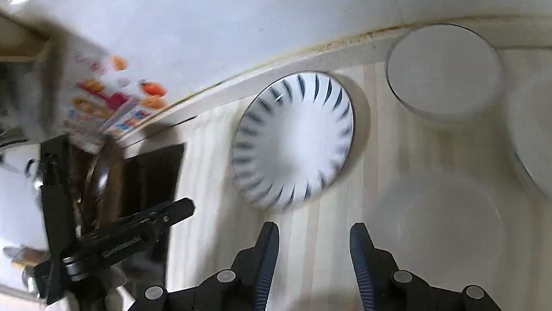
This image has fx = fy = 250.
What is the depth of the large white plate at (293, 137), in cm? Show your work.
Real size ~ 19.4 cm
Edge pixels: (256, 206), (328, 76)
Size in the image = sqrt((328 - 256)**2 + (206 - 76)**2) = 149 px
Distance from the camera = focal length * real size / size in the image = 250 * 19.4 / 149 = 32.6 cm
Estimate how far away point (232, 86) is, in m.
0.363
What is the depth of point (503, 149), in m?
0.190
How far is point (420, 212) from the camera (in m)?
0.219
